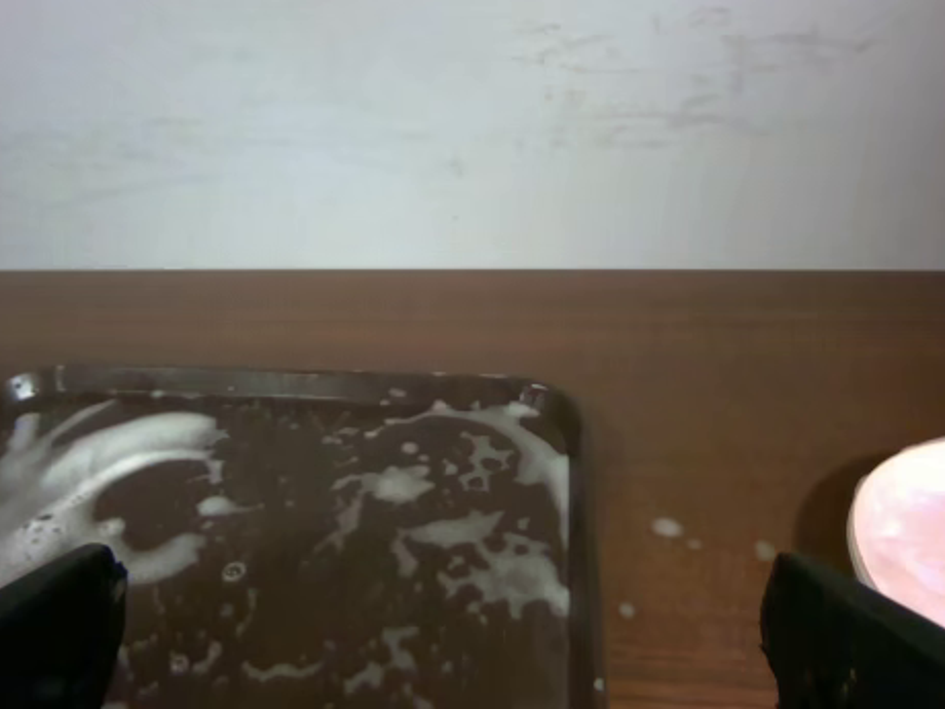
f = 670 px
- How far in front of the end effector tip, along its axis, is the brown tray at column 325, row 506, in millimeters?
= 212
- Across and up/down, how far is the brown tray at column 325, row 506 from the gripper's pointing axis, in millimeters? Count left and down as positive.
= (62, 158)
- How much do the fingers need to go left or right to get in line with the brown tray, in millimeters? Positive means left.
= 62
